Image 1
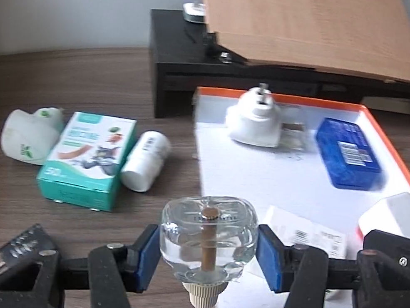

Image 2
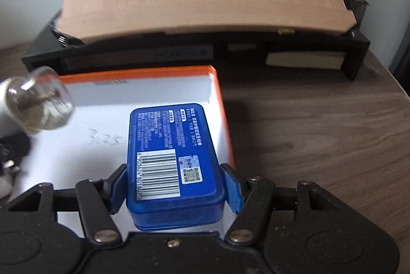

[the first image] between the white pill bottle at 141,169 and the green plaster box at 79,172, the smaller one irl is the white pill bottle.
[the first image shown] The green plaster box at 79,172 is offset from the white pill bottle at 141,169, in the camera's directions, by 5.3 cm to the left, 0.3 cm down and 1.8 cm back.
